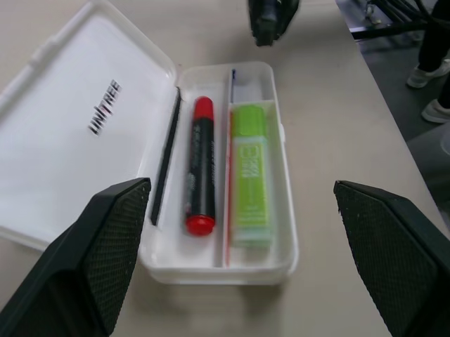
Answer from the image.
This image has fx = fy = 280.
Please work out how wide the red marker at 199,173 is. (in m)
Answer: roughly 0.017 m
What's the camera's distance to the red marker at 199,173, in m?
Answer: It's roughly 0.182 m from the lens.
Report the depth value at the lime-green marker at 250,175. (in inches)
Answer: Somewhere near 7.0 in.
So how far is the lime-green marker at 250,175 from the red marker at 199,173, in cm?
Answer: ~3.3 cm
